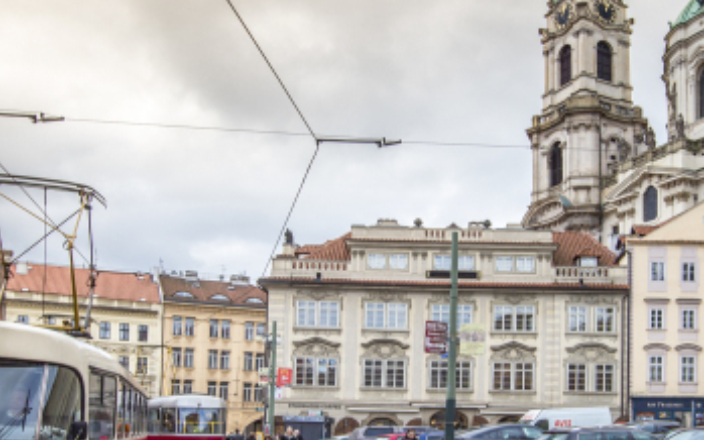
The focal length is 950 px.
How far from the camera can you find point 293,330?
176ft

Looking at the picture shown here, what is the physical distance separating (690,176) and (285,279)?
34226mm

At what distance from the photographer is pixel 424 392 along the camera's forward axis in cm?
5305

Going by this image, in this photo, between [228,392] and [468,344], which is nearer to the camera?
[468,344]

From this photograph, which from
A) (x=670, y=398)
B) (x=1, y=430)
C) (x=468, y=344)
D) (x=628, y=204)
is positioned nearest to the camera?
(x=1, y=430)

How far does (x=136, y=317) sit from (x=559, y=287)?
37746 millimetres

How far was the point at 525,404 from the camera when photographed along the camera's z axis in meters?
52.4

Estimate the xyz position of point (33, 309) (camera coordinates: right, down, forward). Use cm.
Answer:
(-2388, 684, 7328)

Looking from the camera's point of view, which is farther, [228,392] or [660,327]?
[228,392]

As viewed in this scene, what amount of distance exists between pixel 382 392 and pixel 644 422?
21.9m

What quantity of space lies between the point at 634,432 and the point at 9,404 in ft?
58.6

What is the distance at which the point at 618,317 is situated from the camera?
52.9 metres

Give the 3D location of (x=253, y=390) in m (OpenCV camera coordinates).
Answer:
(-8.21, 14.26, 79.43)

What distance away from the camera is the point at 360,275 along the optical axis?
54.2 m

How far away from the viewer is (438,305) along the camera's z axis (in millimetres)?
53605

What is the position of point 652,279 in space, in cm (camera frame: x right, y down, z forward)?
(1683, 332, 5215)

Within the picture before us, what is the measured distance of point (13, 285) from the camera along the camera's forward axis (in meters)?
75.8

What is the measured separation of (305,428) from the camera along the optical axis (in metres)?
51.2

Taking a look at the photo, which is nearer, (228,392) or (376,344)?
(376,344)

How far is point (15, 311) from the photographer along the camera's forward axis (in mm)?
73626

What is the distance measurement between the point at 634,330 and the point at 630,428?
1174 inches

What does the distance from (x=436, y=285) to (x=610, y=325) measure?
10139 mm

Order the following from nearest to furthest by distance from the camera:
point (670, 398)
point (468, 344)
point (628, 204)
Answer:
point (468, 344) < point (670, 398) < point (628, 204)
